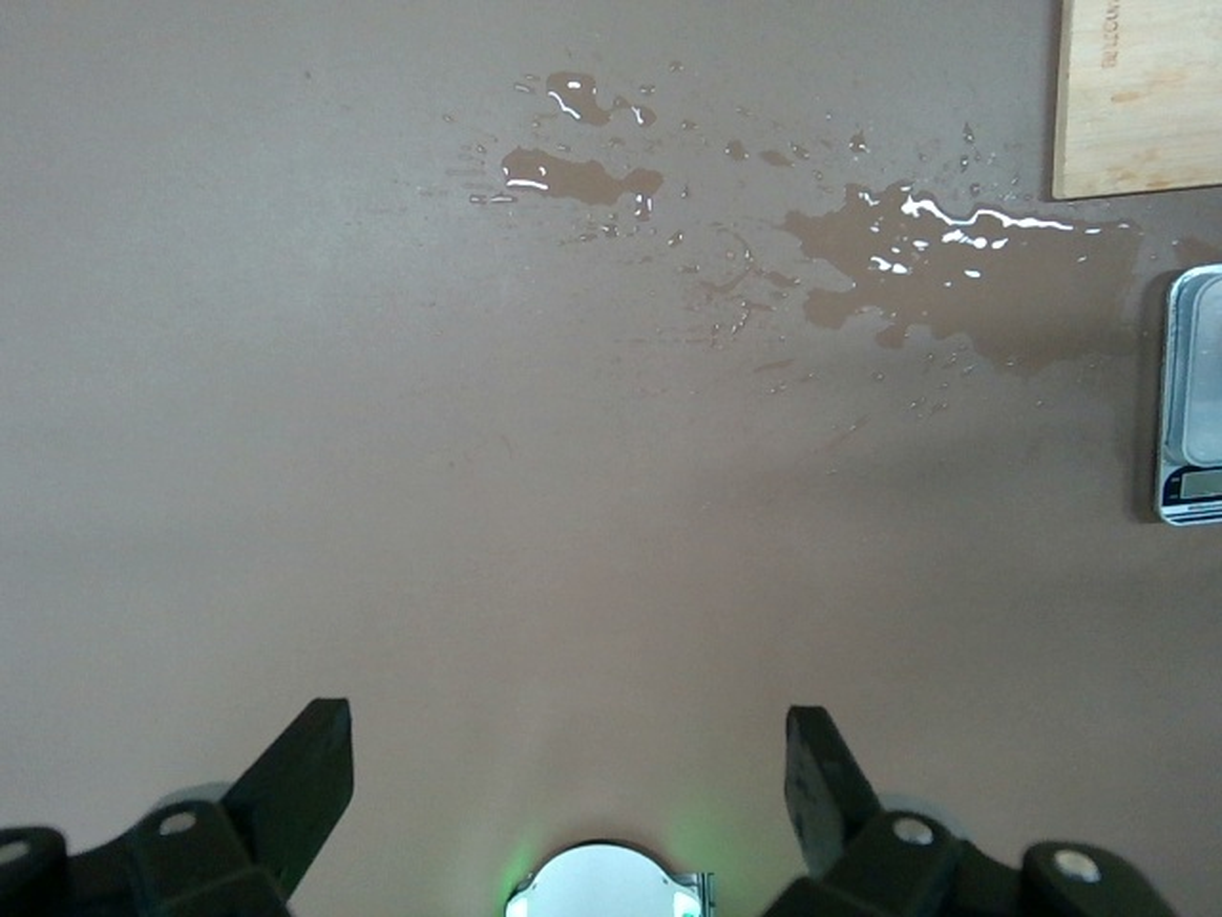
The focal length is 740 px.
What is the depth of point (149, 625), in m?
0.661
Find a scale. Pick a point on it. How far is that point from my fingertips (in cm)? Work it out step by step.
Where the fingertips would meet: pixel (570, 746), depth: about 16.4 cm
Scale: pixel (1190, 444), depth: about 56.0 cm
Forward = object depth - fingertip depth = 56.0 - 16.4 = 39.6 cm
Right of the fingertips: about 44.8 cm
Down from the fingertips: about -7.9 cm
Distance = sqrt(forward^2 + right^2 + down^2) = sqrt(39.6^2 + 44.8^2 + (-7.9)^2) = 60.3 cm
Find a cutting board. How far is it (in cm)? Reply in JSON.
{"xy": [1138, 90], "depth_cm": 51.9}
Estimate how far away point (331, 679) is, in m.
0.671
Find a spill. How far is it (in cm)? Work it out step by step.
Pixel: (919, 262)
Edges: (801, 249), (1122, 306)
Size in pixels = sqrt((1122 - 801)^2 + (306 - 249)^2) = 326 px
Actual size: about 25.6 cm
Depth = focal length * actual size / size in pixels = 740 * 25.6 / 326 = 58.1 cm
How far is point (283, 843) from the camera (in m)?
0.122
